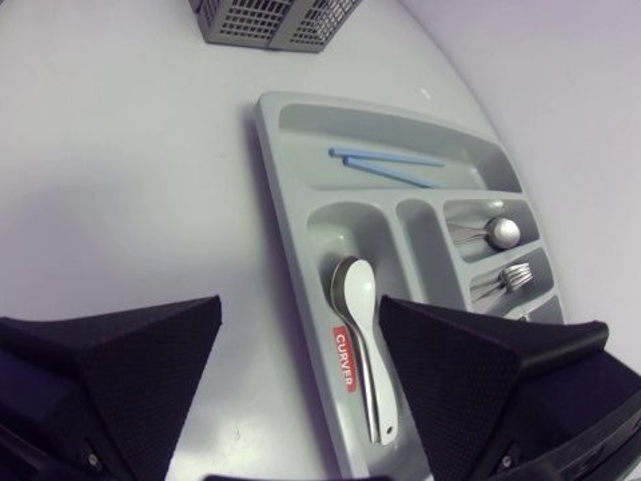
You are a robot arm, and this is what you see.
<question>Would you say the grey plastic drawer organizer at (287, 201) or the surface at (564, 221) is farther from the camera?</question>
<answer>The surface at (564, 221)</answer>
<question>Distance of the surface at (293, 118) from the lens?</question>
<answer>8.3 in</answer>
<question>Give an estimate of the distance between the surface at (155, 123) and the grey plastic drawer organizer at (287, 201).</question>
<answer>4.3 in</answer>
